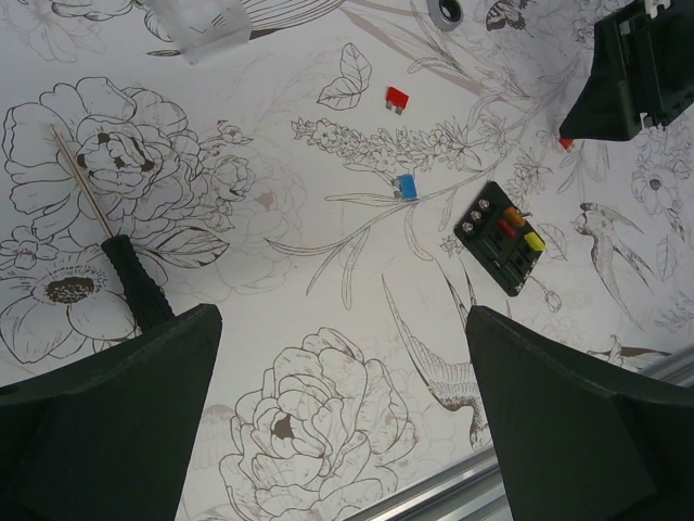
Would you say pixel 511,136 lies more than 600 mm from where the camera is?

Nope

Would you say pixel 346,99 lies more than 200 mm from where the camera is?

Yep

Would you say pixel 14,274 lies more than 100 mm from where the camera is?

Yep

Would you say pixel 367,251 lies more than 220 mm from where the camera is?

Yep

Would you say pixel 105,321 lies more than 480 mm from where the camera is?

Nope

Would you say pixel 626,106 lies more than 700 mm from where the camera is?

Nope

